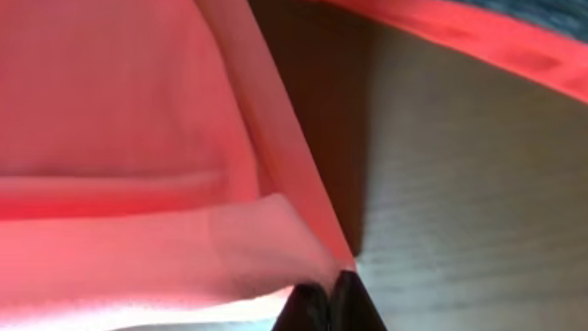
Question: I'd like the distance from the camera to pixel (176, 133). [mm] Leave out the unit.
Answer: 211

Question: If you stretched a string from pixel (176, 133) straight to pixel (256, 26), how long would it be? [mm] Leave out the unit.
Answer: 54

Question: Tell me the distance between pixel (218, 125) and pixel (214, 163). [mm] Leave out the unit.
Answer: 16

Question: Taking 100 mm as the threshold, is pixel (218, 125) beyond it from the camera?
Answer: yes

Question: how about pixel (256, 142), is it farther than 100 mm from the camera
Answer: yes

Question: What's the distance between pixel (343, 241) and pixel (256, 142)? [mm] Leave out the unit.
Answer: 57

